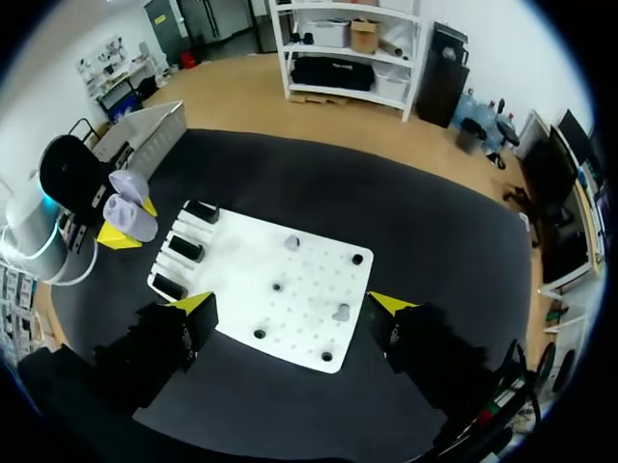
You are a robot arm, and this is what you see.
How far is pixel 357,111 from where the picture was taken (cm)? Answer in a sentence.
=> Pixel 357,111 sits 158.4 centimetres from the camera.
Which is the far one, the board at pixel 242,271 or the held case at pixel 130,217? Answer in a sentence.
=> Of the board at pixel 242,271 and the held case at pixel 130,217, the one sitting further away is the board.
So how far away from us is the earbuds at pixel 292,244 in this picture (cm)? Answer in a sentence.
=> The earbuds at pixel 292,244 is at a depth of 23.2 centimetres.
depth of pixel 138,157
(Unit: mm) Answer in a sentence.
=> From where the picture was taken, pixel 138,157 is about 311 millimetres away.
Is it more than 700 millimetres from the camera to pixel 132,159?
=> no
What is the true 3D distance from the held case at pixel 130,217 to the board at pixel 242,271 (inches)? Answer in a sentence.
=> In the real scene, the held case at pixel 130,217 and the board at pixel 242,271 are separated by 6.6 inches, point to point.
